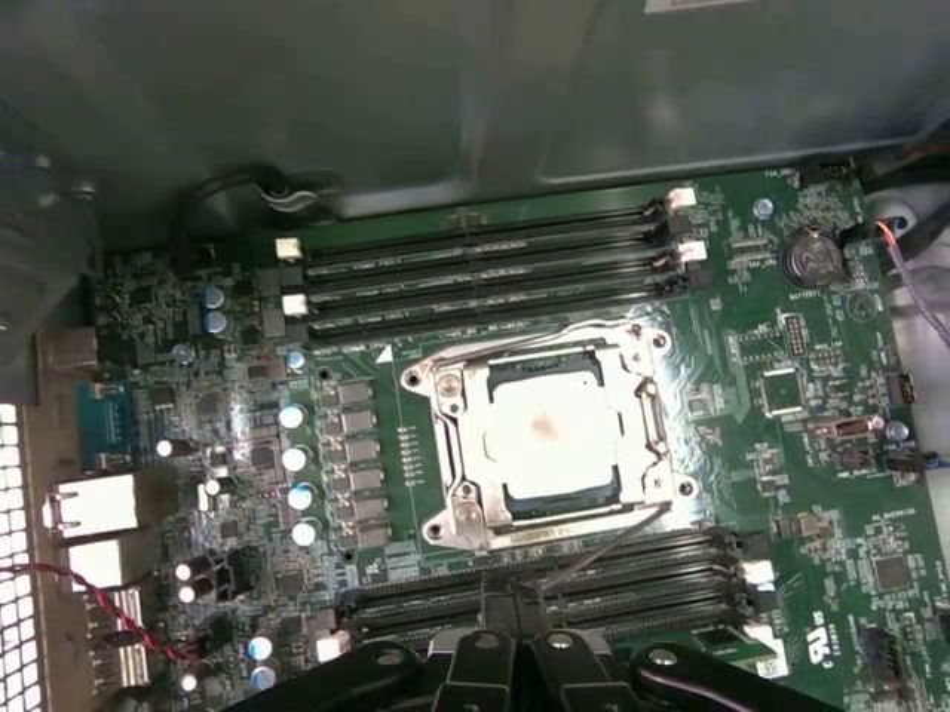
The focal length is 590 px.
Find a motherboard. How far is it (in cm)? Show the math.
Location: (348, 422)
Opposite edges: (80, 439), (913, 439)
Apparent size = 913 − 80 = 833 px
True size ≈ 30.5 cm
Depth = focal length × true size ÷ apparent size = 590 × 30.5 ÷ 833 = 21.6 cm
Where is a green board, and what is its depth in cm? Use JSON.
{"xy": [769, 362], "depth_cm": 22.6}
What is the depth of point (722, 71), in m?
0.16
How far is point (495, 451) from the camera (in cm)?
21.0
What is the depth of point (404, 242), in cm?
22.0
